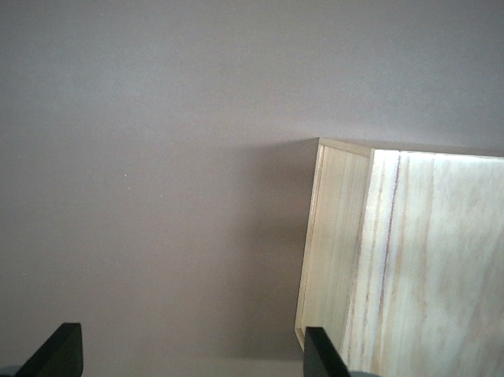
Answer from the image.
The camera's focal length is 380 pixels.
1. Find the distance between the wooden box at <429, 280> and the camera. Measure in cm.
approx. 43.7cm
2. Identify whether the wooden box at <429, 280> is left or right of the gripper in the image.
right
